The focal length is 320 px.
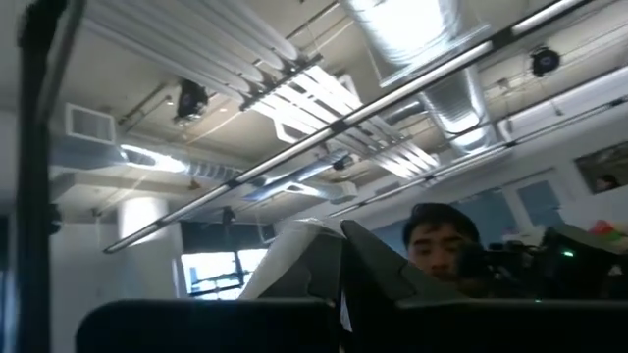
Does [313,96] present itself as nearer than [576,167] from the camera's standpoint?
Yes

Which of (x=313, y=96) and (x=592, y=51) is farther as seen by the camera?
(x=592, y=51)

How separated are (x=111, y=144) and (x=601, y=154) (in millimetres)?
6232

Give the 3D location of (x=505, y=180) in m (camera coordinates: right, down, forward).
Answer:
(3.059, 0.020, 5.087)

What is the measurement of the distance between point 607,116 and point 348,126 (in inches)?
180.87

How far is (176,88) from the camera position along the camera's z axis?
2724mm

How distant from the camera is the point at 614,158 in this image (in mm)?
4549

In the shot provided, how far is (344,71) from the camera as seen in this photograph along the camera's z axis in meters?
2.87

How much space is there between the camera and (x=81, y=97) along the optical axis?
2.57m

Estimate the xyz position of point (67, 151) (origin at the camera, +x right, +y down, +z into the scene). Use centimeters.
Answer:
(-199.9, -22.6, 252.6)

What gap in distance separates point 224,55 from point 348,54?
1163mm

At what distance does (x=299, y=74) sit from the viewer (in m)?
2.25

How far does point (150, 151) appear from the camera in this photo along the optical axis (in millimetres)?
3045

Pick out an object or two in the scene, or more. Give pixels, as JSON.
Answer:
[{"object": "person", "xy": [442, 235]}]

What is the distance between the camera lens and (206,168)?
3.43 m

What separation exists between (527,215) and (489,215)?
1.738ft

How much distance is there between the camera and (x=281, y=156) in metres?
2.75

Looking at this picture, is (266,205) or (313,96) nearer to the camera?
(313,96)
